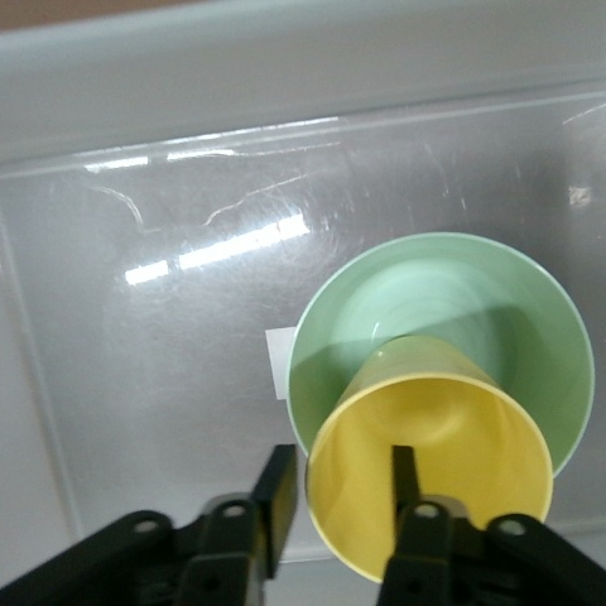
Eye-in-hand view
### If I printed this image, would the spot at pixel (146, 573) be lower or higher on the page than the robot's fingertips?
lower

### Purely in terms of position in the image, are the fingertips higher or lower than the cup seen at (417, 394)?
lower

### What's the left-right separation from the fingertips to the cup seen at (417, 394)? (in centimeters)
3.1 centimeters to the right

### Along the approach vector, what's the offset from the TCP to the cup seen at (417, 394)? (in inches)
approx. 2.8 inches

